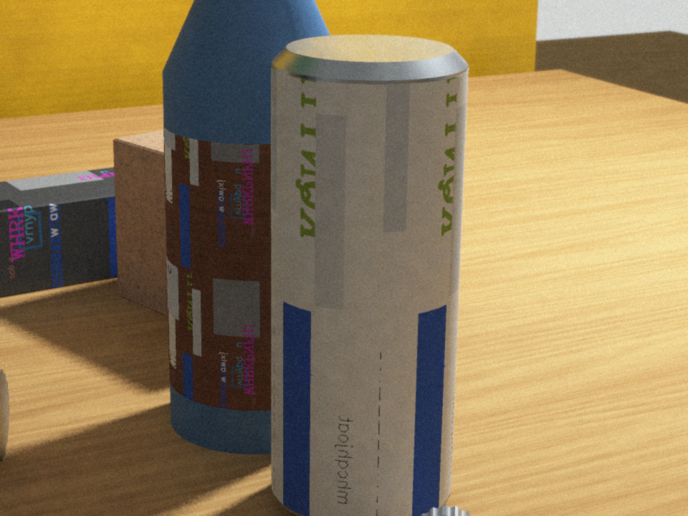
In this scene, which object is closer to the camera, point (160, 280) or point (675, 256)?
point (160, 280)

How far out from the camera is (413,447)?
395 millimetres

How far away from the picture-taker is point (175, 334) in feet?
1.50

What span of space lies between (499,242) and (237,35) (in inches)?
11.14

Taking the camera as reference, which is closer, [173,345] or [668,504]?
[668,504]

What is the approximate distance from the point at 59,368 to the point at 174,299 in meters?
0.09

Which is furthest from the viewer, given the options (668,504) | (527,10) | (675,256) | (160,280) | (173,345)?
(527,10)

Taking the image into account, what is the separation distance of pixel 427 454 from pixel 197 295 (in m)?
0.09

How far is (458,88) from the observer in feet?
1.23

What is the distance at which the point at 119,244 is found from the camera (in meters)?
0.59

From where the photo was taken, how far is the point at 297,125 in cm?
37.2

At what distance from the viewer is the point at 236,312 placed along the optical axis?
43.8cm

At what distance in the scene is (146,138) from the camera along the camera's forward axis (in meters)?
0.57

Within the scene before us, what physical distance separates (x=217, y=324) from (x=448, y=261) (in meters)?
0.09

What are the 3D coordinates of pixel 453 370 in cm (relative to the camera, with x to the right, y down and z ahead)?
(3.1, 3.2, 40.4)

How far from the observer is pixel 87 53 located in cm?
98.7

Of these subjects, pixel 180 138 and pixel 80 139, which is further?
pixel 80 139

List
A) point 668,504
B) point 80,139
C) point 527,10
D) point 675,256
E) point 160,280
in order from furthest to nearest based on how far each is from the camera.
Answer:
point 527,10 → point 80,139 → point 675,256 → point 160,280 → point 668,504

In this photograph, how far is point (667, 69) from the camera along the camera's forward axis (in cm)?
544.0

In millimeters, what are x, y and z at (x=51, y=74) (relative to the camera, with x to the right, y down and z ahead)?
(-200, -126, 979)

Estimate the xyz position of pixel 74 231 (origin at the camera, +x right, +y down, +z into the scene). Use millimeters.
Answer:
(-113, -11, 601)

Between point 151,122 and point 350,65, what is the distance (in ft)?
1.87

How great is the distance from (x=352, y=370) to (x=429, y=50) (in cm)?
8.8
